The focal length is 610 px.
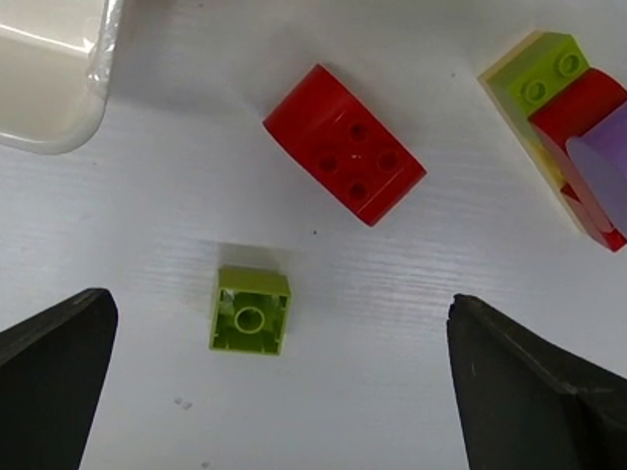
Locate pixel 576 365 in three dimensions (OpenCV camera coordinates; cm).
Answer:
(4.2, 2.1, 9.8)

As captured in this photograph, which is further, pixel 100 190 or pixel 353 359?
pixel 353 359

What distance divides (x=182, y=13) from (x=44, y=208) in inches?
3.96

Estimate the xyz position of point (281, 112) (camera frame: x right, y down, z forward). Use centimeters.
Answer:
(-1.2, -4.7, 23.3)

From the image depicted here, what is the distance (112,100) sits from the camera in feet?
0.803

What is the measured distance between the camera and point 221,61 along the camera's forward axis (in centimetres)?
24.6

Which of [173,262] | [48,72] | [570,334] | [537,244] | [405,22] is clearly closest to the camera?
[48,72]

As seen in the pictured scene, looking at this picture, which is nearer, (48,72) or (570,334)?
(48,72)

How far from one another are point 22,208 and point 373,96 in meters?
0.156

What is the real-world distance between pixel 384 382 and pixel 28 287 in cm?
17.8

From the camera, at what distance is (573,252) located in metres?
0.303

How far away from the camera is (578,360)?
0.331 ft

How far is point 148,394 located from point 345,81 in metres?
0.176

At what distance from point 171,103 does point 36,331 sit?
6.13 inches

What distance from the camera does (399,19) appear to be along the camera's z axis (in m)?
0.250

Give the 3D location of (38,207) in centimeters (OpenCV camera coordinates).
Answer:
(-11.7, -1.2, 25.6)

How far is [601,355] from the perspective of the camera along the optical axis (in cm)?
32.9

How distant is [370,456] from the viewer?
331mm

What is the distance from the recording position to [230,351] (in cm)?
29.5

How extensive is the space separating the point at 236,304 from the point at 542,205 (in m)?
0.151

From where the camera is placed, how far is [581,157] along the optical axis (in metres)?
0.219

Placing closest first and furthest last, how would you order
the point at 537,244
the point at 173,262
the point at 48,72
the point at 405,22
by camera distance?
1. the point at 48,72
2. the point at 405,22
3. the point at 173,262
4. the point at 537,244

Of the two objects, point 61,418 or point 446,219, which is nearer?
point 61,418
